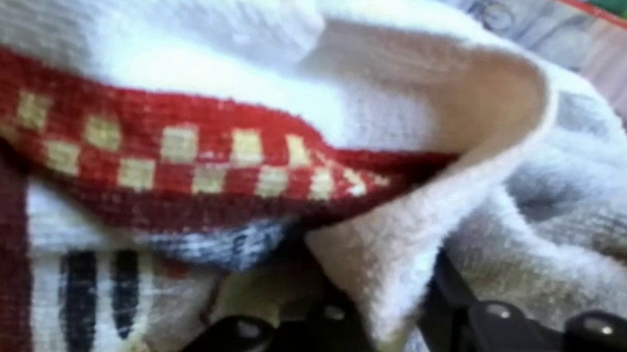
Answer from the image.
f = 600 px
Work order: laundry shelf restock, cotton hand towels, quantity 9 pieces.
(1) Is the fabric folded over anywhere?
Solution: Yes, part of the fabric is folded over.
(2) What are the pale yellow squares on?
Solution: The pale yellow squares are on a red band of the cloth.
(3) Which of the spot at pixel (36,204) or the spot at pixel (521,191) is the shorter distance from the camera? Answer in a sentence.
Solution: Out of the spot at pixel (36,204) and the spot at pixel (521,191), closest to the camera is the spot at pixel (36,204).
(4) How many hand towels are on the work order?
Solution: The work order lists 9 pieces.
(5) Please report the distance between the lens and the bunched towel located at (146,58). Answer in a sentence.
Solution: From the viewpoint of this photo, the bunched towel located at (146,58) is 10.5 cm away.
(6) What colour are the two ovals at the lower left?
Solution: Black or very dark
